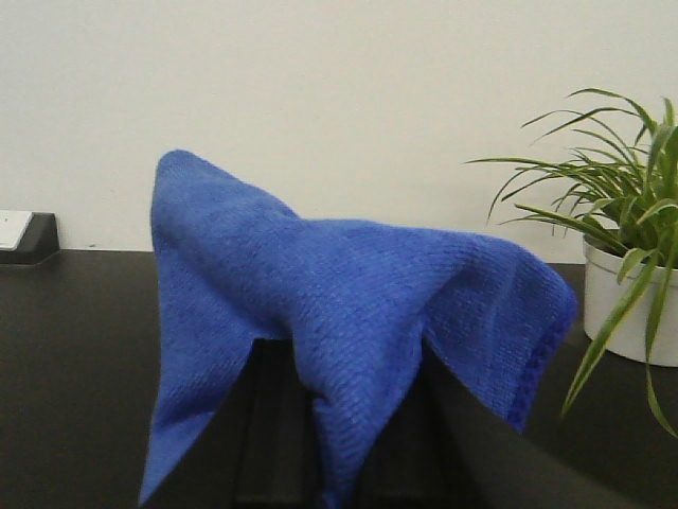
Prompt: Depth difference? the surface at (x=455, y=165) vs. the surface at (x=673, y=450). (Unit: millimeters)
Response: 508 mm, approximately.

Prompt: Estimate the true distance between the surface at (x=181, y=214) and the surface at (x=659, y=339). (Unit: millimeters)
Response: It's about 601 mm.

Prompt: I'd like to know how much farther the surface at (x=181, y=214) is than the blue cloth at (x=350, y=308) from where the camera is. (Unit: millimeters)
Response: Depth difference is 42 mm.

Prompt: Tell me the distance between the camera and the surface at (x=56, y=241). (Unit: millimeters)
Response: The surface at (x=56, y=241) sits about 979 mm away.

